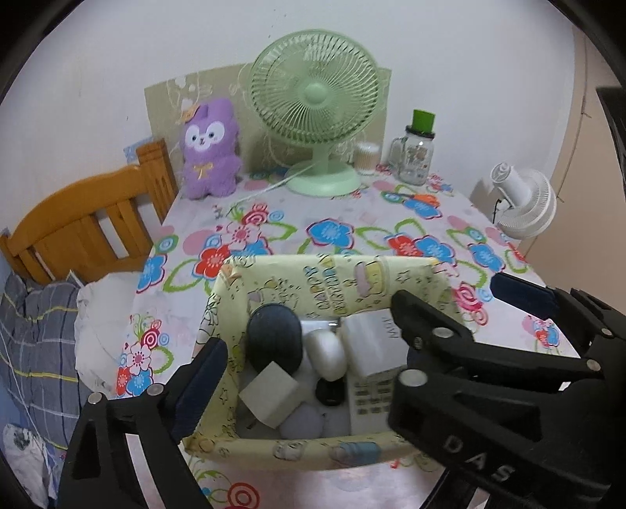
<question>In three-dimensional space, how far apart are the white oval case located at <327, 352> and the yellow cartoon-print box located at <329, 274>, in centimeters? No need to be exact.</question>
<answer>7 centimeters</answer>
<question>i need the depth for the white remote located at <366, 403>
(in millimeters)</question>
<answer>179 millimeters</answer>
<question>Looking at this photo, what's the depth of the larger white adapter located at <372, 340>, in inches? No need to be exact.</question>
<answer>7 inches</answer>
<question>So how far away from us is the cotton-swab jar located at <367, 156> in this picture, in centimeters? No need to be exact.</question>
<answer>52 centimeters</answer>
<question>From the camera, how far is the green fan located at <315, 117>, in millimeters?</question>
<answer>320 millimeters</answer>
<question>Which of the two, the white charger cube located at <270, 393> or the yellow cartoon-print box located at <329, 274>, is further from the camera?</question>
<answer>the yellow cartoon-print box</answer>
